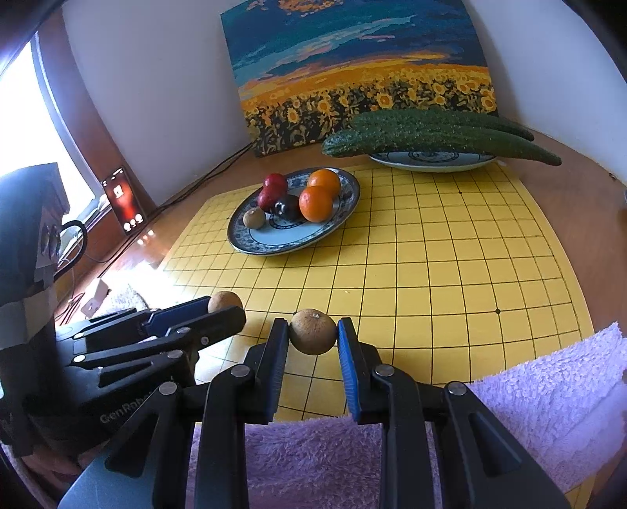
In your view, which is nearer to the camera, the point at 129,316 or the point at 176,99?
the point at 129,316

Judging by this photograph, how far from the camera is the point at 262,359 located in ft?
0.286

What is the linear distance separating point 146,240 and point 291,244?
356 millimetres

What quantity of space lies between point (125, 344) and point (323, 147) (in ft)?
0.927

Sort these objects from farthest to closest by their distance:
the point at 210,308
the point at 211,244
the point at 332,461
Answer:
the point at 211,244
the point at 210,308
the point at 332,461

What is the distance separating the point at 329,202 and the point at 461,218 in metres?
0.121

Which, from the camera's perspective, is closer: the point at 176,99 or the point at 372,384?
the point at 372,384

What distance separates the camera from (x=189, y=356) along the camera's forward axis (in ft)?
0.308

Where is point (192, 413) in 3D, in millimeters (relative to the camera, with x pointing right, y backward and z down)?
(-40, -60, 49)

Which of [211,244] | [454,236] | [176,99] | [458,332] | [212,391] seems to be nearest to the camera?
[212,391]

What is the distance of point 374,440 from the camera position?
9.0 cm

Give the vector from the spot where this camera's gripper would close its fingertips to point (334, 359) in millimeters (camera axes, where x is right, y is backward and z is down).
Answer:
(11, -11, 23)

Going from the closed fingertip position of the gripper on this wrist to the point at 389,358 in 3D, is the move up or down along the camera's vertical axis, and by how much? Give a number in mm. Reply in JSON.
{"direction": "down", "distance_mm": 19}

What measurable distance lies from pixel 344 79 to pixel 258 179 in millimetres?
240

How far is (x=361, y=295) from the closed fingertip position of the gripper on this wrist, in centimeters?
5.0

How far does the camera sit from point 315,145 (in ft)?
1.342

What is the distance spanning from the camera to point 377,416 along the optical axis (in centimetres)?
6.3

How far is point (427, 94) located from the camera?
0.307m

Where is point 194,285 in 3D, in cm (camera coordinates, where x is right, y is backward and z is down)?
(-12.8, -23.3, 2.4)

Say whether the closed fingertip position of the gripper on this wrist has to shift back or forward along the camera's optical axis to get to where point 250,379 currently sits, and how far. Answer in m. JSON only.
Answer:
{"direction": "back", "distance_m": 0.056}

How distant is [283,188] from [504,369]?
0.877 ft

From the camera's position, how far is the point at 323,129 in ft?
1.296

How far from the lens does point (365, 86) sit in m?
0.331

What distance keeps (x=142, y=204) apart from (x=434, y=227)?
1.959 ft

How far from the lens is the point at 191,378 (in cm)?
8.0

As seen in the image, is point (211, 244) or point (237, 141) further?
point (237, 141)

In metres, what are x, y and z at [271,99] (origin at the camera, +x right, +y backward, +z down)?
(-0.084, -0.383, -0.318)
